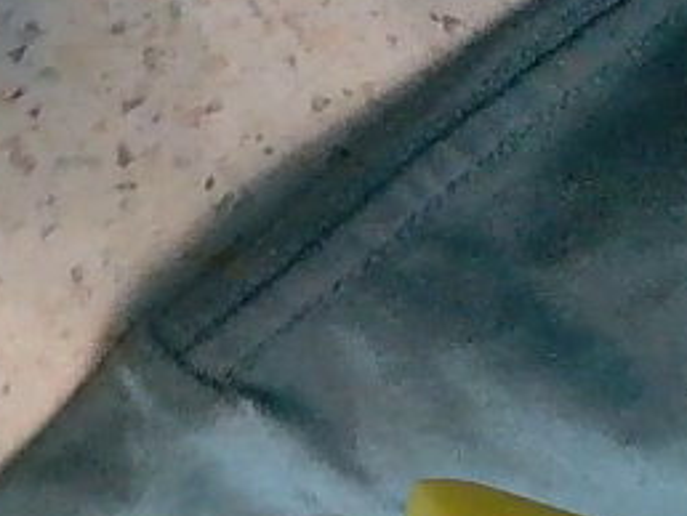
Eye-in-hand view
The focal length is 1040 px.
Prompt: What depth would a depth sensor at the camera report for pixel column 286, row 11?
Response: 13.0 cm

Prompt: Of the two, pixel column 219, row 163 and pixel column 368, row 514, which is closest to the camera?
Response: pixel column 219, row 163

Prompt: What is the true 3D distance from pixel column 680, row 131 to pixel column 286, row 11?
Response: 5.8 cm

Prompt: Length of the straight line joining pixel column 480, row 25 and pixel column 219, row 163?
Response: 4.0 cm

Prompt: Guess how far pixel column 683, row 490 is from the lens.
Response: 18.4 cm

